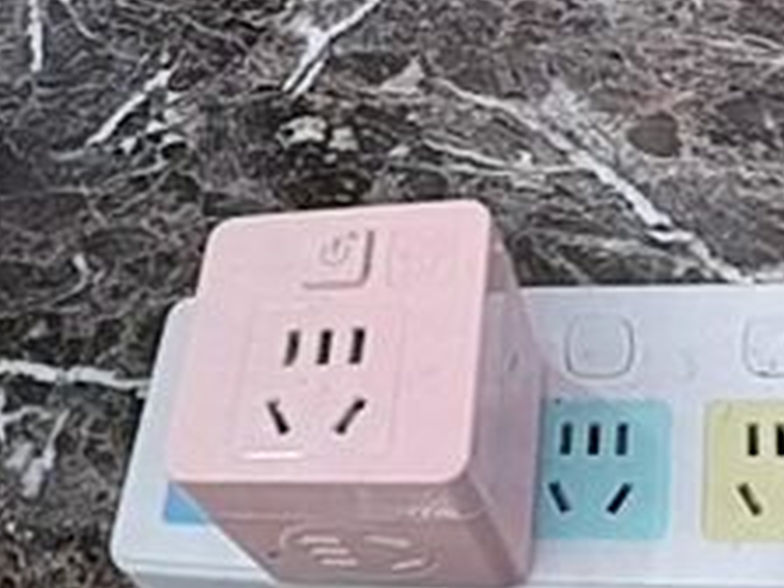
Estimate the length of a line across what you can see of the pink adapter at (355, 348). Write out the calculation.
Real size: about 7.7 cm
Opposite edges: (355, 211), (355, 582)
Size in pixels = 582 - 211 = 371 px
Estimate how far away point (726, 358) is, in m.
0.260
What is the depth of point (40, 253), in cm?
38.7
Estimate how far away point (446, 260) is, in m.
0.222
